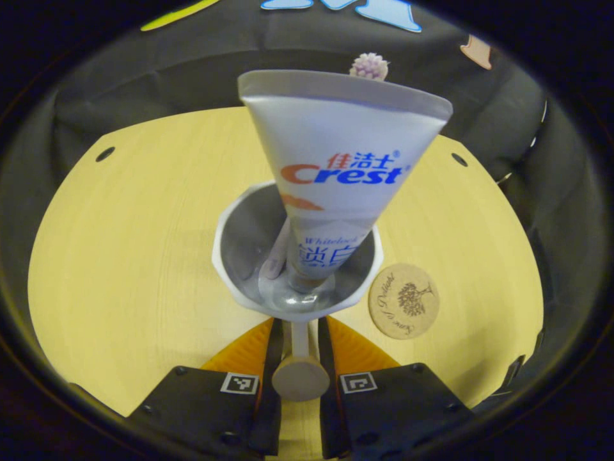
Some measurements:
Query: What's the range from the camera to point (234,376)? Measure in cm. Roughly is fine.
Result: 7 centimeters
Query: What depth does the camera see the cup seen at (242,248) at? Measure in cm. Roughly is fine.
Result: 12 centimeters
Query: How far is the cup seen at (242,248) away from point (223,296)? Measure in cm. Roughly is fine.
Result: 10 centimeters
